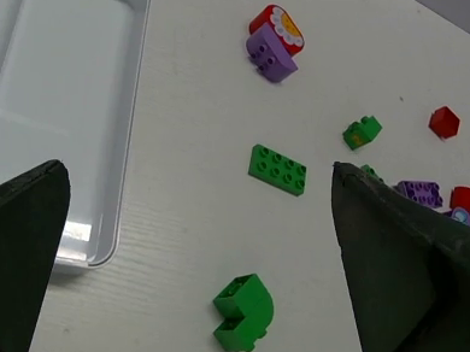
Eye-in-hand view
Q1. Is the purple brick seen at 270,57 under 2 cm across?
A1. no

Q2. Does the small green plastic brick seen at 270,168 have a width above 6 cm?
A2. no

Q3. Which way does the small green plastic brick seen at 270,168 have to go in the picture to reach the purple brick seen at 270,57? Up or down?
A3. up

